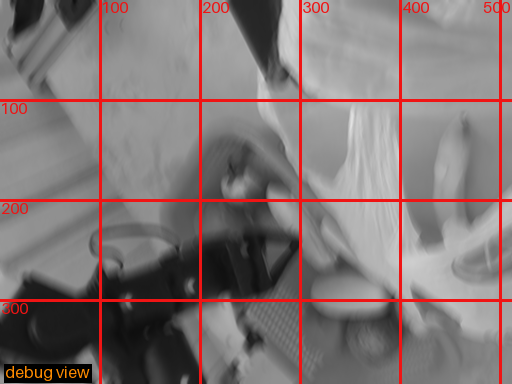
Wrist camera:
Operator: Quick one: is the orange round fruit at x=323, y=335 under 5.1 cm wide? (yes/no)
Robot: No.
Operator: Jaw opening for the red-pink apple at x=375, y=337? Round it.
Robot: 7 cm, roughly.
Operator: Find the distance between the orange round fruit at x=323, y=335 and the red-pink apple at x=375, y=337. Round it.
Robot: I'd say 7 cm.
